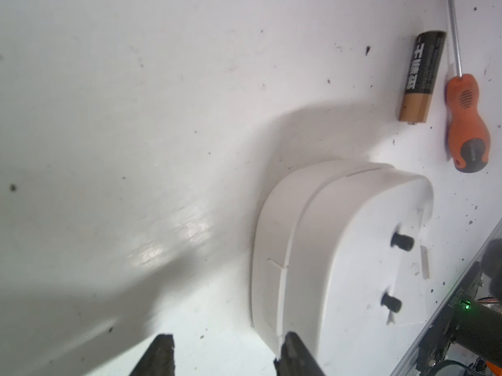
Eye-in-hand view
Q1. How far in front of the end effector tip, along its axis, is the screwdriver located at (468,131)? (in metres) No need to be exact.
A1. About 0.15 metres, forward only.

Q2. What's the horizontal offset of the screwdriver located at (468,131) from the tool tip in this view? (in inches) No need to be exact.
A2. Should be 7 inches to the right.

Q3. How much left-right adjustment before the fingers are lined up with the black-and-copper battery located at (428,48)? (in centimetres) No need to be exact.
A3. My estimate is 11 centimetres to the right.

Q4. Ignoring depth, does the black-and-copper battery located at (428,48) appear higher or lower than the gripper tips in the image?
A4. The black-and-copper battery located at (428,48) is higher in the image.

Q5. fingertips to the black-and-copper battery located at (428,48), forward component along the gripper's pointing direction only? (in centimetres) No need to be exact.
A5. Estimated 11 centimetres.

